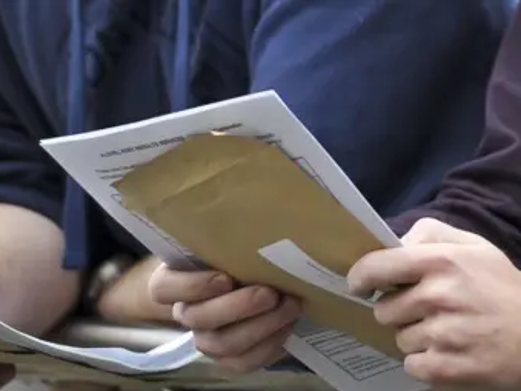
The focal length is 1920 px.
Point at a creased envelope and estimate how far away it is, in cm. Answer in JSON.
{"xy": [255, 217], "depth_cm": 113.3}
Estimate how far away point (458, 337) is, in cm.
112.8
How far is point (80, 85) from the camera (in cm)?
154.4
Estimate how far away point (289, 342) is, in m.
1.262
